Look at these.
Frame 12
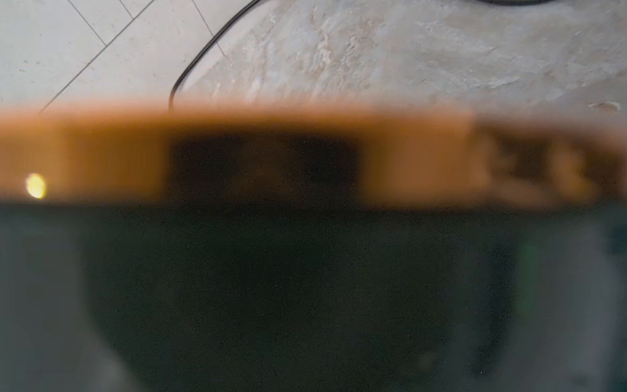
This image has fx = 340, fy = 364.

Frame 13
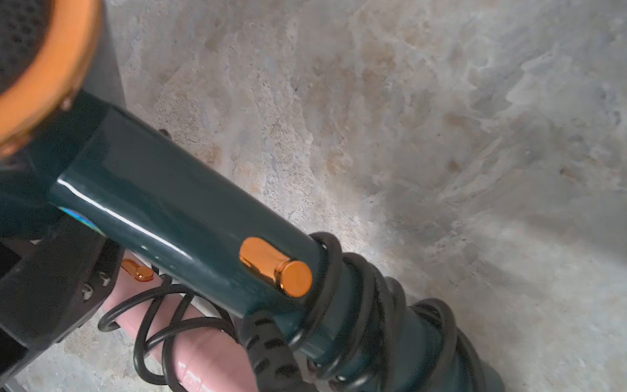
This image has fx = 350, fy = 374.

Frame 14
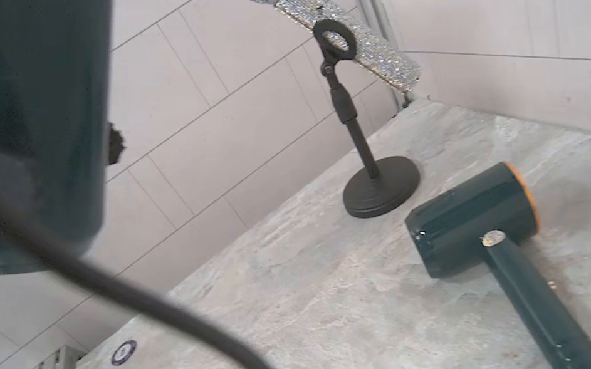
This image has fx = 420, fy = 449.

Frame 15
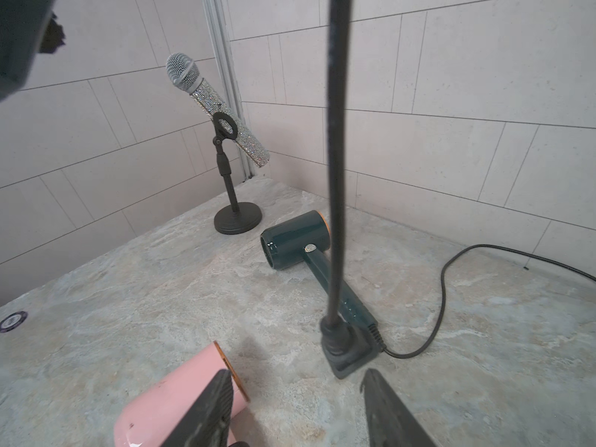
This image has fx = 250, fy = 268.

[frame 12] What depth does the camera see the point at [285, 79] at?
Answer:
29.6 cm.
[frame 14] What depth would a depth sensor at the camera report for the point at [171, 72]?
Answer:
72.5 cm.
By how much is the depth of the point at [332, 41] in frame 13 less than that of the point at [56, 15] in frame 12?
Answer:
14.5 cm.
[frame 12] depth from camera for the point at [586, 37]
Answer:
22.2 cm.
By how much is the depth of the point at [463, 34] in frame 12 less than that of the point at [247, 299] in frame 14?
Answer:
32.1 cm.
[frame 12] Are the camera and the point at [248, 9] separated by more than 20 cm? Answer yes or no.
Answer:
Yes.
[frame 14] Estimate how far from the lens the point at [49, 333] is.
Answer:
74.0 cm.
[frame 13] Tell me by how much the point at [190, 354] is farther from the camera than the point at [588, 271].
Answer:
3.2 cm.
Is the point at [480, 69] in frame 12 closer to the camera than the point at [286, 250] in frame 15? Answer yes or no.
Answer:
Yes.
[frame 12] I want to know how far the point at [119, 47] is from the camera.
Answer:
36.2 cm.
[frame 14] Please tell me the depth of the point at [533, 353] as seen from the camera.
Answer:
30.7 cm.
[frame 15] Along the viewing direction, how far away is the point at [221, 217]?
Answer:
61.0 cm.
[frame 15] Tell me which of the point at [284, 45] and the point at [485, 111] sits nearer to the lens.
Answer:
The point at [485, 111].
